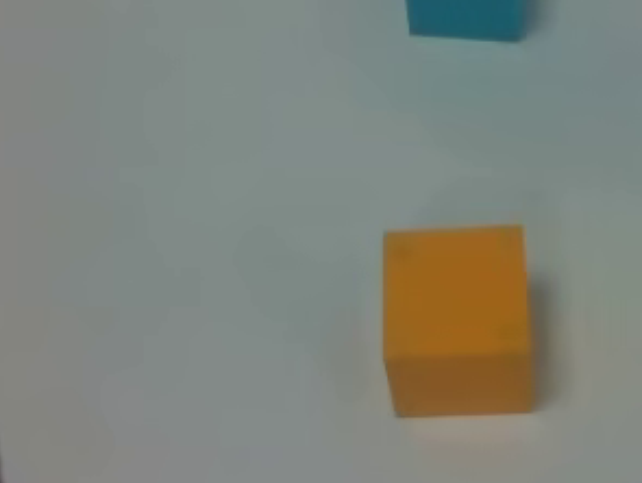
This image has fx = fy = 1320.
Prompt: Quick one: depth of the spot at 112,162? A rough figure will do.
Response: 449 mm

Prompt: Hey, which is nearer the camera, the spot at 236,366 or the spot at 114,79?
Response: the spot at 236,366

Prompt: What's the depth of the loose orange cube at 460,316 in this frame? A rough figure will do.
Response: 364 mm

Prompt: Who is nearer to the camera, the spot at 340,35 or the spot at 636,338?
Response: the spot at 636,338

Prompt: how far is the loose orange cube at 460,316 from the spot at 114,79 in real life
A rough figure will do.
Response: 172 mm

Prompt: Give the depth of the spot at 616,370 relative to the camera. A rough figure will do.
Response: 387 mm

